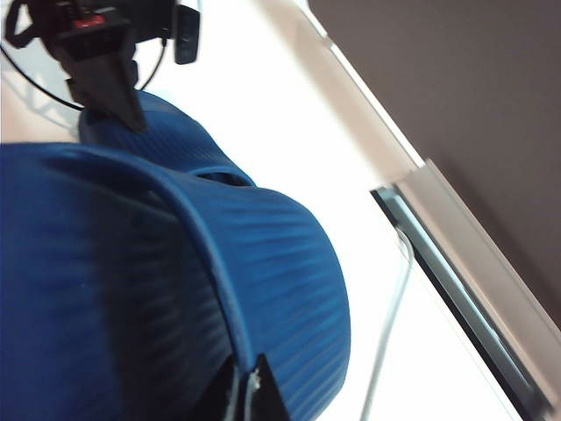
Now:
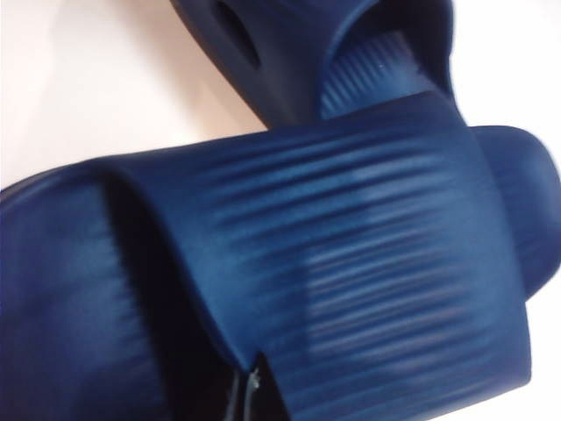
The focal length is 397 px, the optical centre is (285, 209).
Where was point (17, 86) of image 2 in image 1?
out of view
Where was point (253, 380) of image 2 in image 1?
on the gripper
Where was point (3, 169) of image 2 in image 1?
out of view
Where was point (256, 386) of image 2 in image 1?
on the gripper
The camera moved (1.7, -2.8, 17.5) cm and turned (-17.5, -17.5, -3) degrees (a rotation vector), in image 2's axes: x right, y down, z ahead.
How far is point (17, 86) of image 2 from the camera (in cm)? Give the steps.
In image 1: out of view, so can't triangulate
Depth: about 23.3 cm
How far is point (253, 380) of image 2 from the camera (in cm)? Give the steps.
In image 1: it moves with the camera, so can't triangulate
Depth: about 8.6 cm
